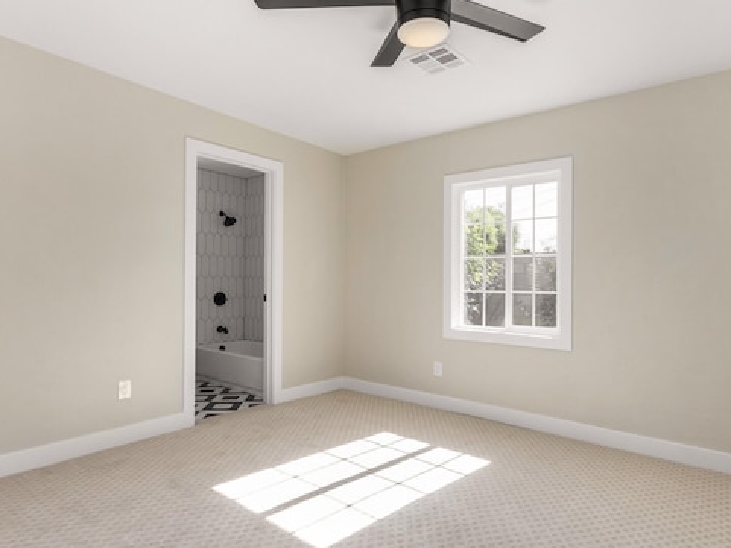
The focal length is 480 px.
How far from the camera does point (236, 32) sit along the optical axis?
2648mm

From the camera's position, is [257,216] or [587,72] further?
[257,216]

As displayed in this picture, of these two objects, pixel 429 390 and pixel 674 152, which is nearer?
pixel 674 152

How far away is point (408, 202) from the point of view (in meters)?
4.54

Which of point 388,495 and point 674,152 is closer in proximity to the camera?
point 388,495

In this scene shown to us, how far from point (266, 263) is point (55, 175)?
1818mm

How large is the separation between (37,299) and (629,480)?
3.64 metres

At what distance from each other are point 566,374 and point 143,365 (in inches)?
120

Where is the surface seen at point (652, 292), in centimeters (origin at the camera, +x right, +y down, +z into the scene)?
(192, 12, 317)

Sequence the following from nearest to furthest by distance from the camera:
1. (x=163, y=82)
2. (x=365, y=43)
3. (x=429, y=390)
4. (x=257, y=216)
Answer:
1. (x=365, y=43)
2. (x=163, y=82)
3. (x=429, y=390)
4. (x=257, y=216)

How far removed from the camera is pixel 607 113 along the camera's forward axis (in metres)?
3.36

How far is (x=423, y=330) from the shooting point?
4421 millimetres

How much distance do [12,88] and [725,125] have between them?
4.26m

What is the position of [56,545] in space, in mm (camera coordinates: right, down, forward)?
(-1307, 1155, 2102)

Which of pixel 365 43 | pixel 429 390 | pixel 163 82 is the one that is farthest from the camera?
pixel 429 390

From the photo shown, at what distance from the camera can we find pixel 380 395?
471cm

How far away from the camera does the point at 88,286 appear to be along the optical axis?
10.4 ft

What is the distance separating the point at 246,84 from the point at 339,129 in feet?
3.61

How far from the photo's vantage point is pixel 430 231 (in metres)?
4.37

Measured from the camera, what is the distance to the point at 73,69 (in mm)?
3097

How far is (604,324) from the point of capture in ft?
11.0

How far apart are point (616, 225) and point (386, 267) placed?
82.4 inches

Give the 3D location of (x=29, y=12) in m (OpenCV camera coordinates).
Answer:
(-1.74, -1.35, 2.55)
